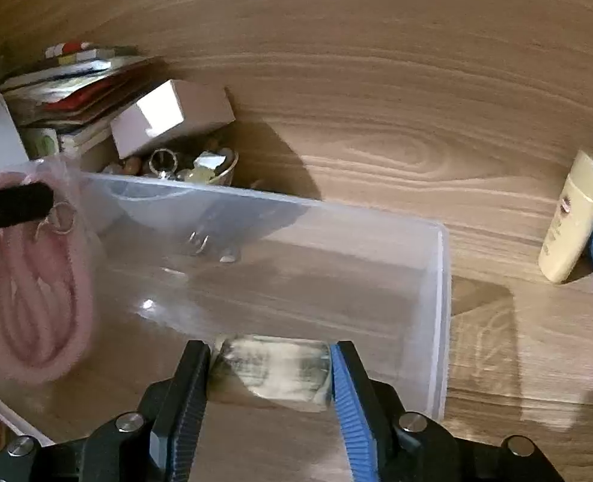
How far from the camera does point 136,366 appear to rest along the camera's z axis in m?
0.192

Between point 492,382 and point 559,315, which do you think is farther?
point 559,315

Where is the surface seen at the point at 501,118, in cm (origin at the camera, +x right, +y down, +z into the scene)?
(15.2, -9.1, 23.4)

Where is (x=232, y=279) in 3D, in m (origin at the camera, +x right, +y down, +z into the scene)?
(-0.043, 0.026, 0.249)

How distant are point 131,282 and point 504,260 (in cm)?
28.4

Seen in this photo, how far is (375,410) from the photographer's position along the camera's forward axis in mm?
81

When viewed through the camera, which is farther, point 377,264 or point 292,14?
point 292,14

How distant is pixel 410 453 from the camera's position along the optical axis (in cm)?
6.8

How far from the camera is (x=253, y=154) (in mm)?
315

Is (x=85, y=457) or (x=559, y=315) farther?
(x=559, y=315)

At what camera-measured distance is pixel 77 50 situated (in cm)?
27.0

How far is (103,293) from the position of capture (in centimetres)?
23.8

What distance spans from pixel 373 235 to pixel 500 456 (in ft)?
0.428

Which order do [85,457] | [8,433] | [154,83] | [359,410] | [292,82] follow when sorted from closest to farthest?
[85,457]
[359,410]
[8,433]
[292,82]
[154,83]

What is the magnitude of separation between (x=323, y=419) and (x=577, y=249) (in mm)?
211

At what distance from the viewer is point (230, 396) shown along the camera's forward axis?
4.11 inches

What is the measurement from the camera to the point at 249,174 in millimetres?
326

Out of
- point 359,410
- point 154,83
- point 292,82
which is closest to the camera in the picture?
point 359,410

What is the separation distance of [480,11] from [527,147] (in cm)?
10.6

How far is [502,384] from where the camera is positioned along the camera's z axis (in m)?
0.178

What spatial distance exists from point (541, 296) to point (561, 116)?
0.440ft

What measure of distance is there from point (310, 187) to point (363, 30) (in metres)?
0.141

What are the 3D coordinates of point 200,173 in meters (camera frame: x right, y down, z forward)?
(-0.068, -0.048, 0.256)
